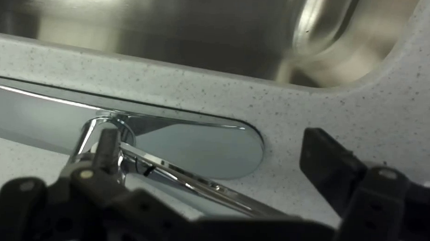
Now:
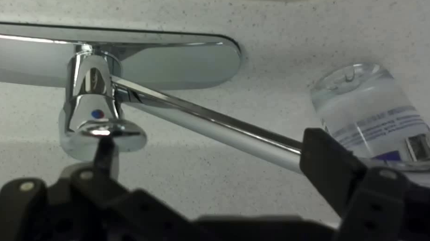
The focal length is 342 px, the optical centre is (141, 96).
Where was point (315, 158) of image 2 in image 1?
on the gripper
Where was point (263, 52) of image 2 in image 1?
[289, 146]
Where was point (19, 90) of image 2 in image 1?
[32, 156]
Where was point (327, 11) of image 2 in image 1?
[357, 107]
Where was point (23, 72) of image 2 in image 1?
[38, 134]
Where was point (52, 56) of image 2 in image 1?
[69, 120]
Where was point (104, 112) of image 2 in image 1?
hidden
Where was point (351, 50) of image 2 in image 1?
[391, 157]
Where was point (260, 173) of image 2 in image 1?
out of view
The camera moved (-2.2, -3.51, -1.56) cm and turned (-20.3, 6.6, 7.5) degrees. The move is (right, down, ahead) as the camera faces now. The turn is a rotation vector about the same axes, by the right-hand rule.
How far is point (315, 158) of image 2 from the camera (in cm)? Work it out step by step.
Same point in image 1: it moves with the camera, so can't triangulate
Depth by eye ≈ 14.6 cm
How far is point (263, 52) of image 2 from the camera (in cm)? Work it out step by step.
Same point in image 1: (289, 146)
Lens distortion: small
Without the rotation = (289, 146) rotated by (20.3, -6.6, -7.5) degrees = (244, 7)
Parallax in y = 7 − 52 = -45 px
Pixels from centre = 7 − 96 = -89 px
Depth = (focal length × move down − pixels from centre × move ahead) / parallax = (342 × (-3.51) − (-89) × (-1.56)) / (-45) = (-1200.42 − 138.84) / (-45) = -1339.26 / (-45) = 29.8 cm
